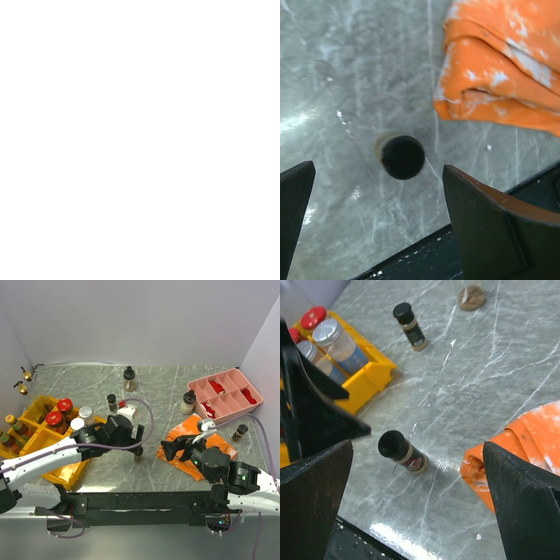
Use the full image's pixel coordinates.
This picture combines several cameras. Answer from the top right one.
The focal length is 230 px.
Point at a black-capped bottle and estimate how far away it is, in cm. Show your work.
Position in the image: (403, 157)
Endpoints: (383, 166), (419, 142)
Size in the image = sqrt((419 - 383)**2 + (166 - 142)**2) = 43 px
True size ~ 4.0 cm
Depth = focal length * true size / size in the image = 230 * 4.0 / 43 = 21.4 cm
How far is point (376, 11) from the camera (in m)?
0.30
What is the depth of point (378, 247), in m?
0.32
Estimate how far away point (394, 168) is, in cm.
20.7
